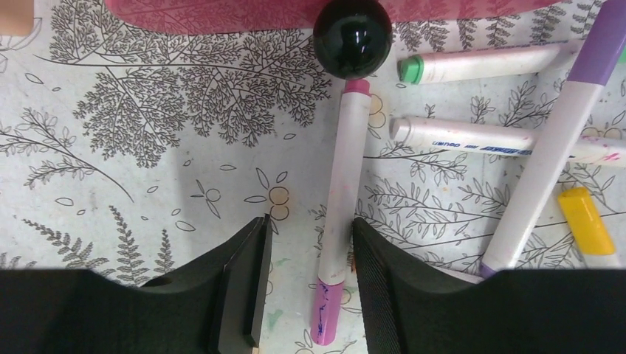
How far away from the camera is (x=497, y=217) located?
15.2 cm

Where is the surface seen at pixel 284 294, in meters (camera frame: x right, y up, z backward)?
(-0.015, -0.056, -0.156)

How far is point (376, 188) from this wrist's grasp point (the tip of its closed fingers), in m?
0.035

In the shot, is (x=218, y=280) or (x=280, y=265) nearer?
(x=218, y=280)

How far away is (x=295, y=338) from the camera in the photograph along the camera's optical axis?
0.516 ft

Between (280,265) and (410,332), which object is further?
(280,265)

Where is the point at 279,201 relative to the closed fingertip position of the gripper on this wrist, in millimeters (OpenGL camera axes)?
(-15, 9, -3)

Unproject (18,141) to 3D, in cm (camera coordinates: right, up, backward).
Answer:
(-14.2, 1.8, -15.0)

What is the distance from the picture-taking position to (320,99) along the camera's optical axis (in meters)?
0.148

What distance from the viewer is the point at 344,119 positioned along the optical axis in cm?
13.6

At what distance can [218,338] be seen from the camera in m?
0.068

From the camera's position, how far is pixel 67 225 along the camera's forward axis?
0.503 feet

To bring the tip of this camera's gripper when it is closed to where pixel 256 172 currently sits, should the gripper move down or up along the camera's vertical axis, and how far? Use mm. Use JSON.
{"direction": "up", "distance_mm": 22}

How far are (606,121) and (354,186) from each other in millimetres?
124

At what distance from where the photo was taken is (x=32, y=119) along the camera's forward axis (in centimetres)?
14.9

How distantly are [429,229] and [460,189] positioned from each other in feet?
0.079

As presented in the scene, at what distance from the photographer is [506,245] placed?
0.458ft

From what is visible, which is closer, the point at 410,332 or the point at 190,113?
the point at 410,332

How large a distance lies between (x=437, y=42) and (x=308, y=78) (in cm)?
6.2

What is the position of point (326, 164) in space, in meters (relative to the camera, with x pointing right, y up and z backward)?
(0.006, 0.008, -0.150)

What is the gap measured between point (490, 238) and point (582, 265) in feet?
0.173

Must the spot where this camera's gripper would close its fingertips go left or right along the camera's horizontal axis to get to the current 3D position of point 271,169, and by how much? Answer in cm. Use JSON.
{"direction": "left", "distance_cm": 1.8}

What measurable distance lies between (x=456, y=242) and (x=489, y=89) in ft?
0.242

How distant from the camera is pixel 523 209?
135mm
